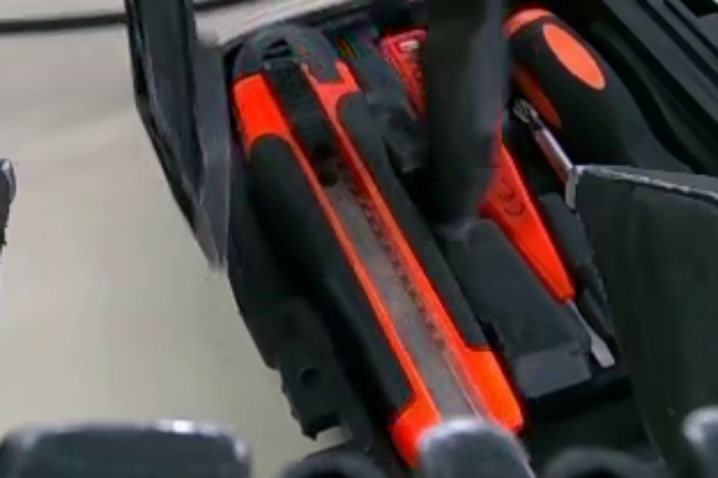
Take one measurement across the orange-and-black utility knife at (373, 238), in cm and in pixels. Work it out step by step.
Physical size ≈ 3.6 cm
Endpoints: (302, 275), (420, 214)
Size in the image = sqrt((420 - 302)^2 + (275 - 214)^2) = 133 px
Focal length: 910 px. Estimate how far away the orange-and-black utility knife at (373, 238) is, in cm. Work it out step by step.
Depth = focal length * physical size / size in the image = 910 * 3.6 / 133 = 24.6 cm
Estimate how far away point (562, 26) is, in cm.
28.5
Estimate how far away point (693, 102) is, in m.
0.26
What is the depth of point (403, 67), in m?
0.28
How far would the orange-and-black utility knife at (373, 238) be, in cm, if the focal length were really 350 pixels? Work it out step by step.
Depth = focal length * physical size / size in the image = 350 * 3.6 / 133 = 9.5 cm
